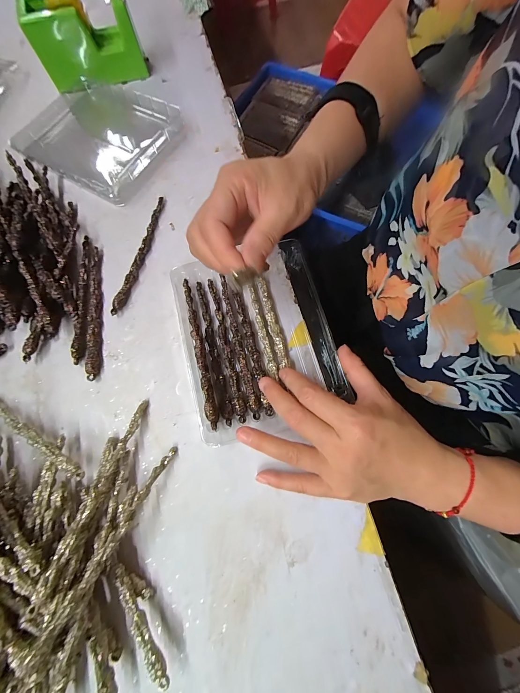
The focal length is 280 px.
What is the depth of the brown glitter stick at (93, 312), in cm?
29.4
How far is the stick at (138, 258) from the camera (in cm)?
31.2
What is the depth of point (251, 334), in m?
0.259
